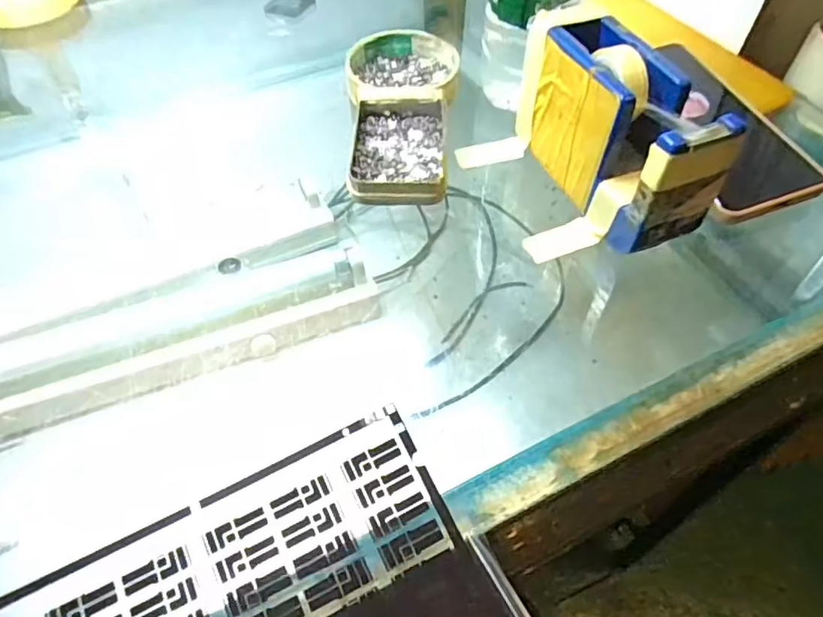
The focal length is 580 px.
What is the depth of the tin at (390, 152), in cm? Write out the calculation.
Endpoints: (399, 99), (399, 205)
Physical size ≈ 6.8 cm
Apparent size = 205 − 99 = 106 px
Depth = focal length × physical size ÷ apparent size = 580 × 6.8 ÷ 106 = 37.2 cm
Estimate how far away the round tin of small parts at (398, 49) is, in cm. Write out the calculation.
Endpoints: (344, 70), (460, 62)
Physical size ≈ 8.5 cm
Apparent size = √((460 − 344)² + (70 − 62)²) = 116 px
Depth = focal length × physical size ÷ apparent size = 580 × 8.5 ÷ 116 = 42.5 cm
